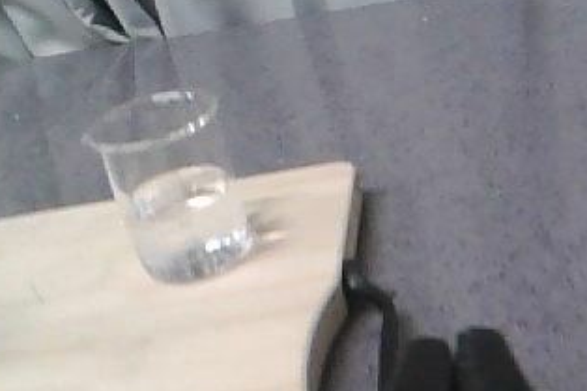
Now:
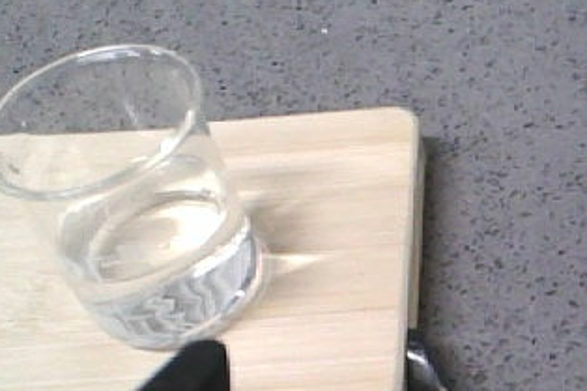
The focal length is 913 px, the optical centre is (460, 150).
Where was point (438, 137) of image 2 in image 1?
[372, 189]
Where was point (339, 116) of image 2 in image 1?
[303, 171]
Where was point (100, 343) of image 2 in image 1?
[147, 286]
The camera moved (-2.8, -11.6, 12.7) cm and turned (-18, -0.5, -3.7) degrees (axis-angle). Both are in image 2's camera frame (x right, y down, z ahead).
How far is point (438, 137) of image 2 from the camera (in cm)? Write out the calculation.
Same point in image 1: (372, 189)
Lens distortion: small
Without the rotation = (372, 189) rotated by (18, 0.5, 3.7) degrees = (384, -110)
Shift in y = -110 − 137 = -247 px
Pixels from centre = -110 − 150 = -260 px
Depth = (focal length × move down − pixels from centre × move ahead) ÷ shift = (913 × (-11.6) − (-260) × 12.7) ÷ (-247) = (-10590.8 − (-3302)) ÷ (-247) = -7288.8 ÷ (-247) = 29.5 cm
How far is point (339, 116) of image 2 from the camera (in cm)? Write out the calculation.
Same point in image 1: (303, 171)
Lens distortion: small
Without the rotation = (303, 171) rotated by (18, 0.5, 3.7) degrees = (313, -134)
Shift in y = -134 − 116 = -250 px
Pixels from centre = -134 − 150 = -284 px
Depth = (focal length × move down − pixels from centre × move ahead) ÷ shift = (913 × (-11.6) − (-284) × 12.7) ÷ (-250) = (-10590.8 − (-3606.8)) ÷ (-250) = -6984 ÷ (-250) = 27.9 cm
